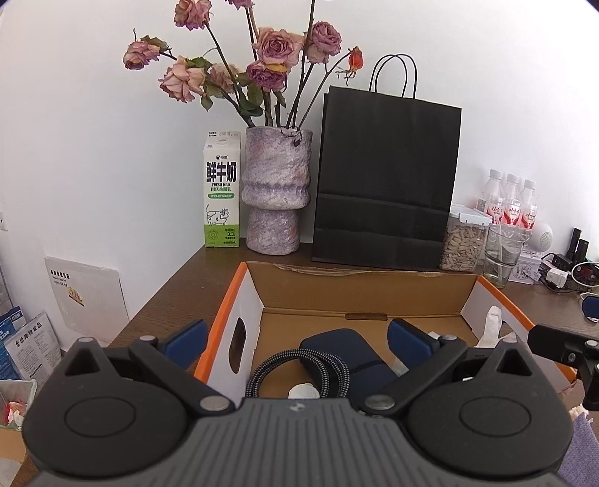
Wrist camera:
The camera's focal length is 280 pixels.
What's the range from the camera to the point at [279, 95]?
Approx. 16.3in.
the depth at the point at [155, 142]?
Approx. 23.5in.
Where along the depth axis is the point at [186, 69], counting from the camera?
Approx. 13.6in.
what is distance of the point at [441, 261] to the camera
Approx. 20.9in.
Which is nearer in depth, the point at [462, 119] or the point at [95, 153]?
The point at [462, 119].
